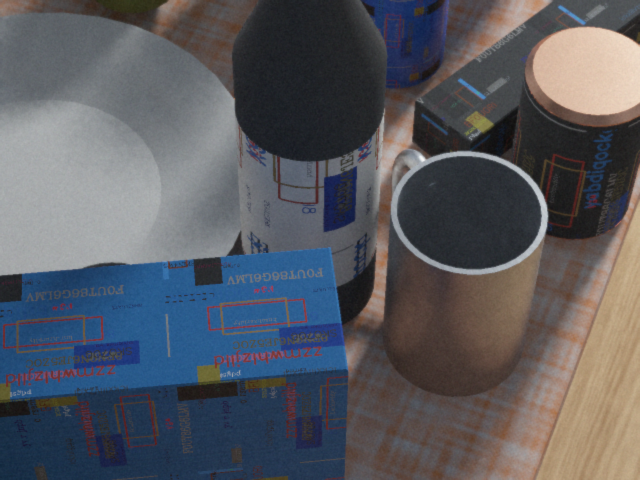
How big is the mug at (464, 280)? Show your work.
True span ≈ 13.8 cm
Opposite edges: (458, 396), (471, 152)
Apparent span = √((471 − 458)² + (396 − 152)²) = 244 px
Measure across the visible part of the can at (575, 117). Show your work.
True span ≈ 12.5 cm
Opposite edges: (575, 28), (575, 239)
Apparent span = 239 − 28 = 211 px
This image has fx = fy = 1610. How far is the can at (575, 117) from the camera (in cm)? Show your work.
Distance = focal length × true span / apparent span = 1610 × 12.5 / 211 = 95.4 cm
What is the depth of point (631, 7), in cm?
101.5
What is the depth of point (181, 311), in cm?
65.1
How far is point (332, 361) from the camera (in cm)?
63.7
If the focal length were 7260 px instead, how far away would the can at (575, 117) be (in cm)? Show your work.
Distance = focal length × true span / apparent span = 7260 × 12.5 / 211 = 430.1 cm
